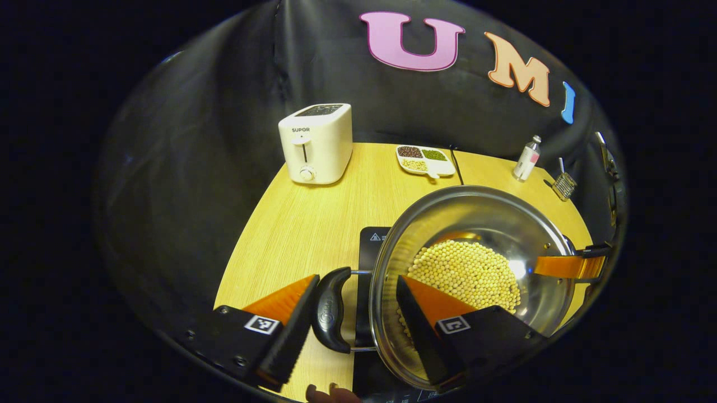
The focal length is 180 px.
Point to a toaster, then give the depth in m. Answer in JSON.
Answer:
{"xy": [316, 143], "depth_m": 0.306}

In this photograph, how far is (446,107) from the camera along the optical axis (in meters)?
0.436

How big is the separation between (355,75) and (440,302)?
60.4 cm

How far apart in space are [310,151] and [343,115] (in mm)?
119

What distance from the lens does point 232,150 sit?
31.9cm

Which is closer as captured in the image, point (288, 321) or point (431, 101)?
point (288, 321)

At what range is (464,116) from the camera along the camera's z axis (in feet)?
1.447

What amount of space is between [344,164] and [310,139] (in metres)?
0.126

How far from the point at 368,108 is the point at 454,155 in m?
0.324

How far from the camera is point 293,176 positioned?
1.228 feet

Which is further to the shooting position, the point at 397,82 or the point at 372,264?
the point at 397,82

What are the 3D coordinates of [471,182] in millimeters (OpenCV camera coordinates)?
(294, -71, 400)

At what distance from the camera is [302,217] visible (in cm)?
33.1

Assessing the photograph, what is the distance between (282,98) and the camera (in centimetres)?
44.5

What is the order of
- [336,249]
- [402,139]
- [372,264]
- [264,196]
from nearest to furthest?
[372,264] → [336,249] → [264,196] → [402,139]

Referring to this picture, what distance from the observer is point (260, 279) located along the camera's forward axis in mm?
235

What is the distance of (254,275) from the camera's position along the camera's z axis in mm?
238

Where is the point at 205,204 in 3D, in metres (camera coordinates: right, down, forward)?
(-0.312, -0.003, 0.266)

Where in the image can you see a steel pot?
[475,212]
